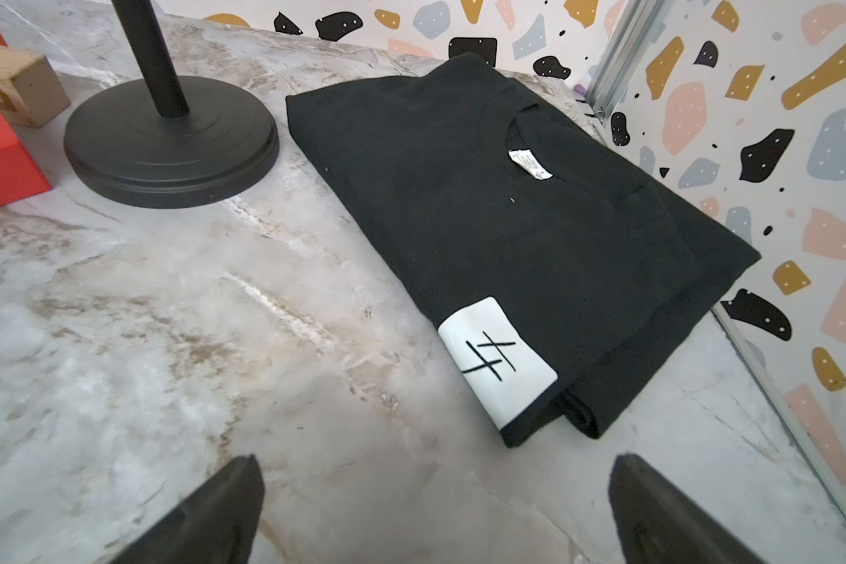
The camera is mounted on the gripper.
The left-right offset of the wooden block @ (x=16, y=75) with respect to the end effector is 23.6 centimetres to the left.
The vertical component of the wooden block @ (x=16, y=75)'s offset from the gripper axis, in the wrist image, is 8.4 centimetres up.
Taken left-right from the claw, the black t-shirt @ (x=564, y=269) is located 7.1 centimetres to the right.
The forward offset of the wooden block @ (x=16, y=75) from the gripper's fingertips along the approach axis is 16.2 centimetres.
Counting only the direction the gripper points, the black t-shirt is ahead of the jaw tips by 12.7 centimetres.
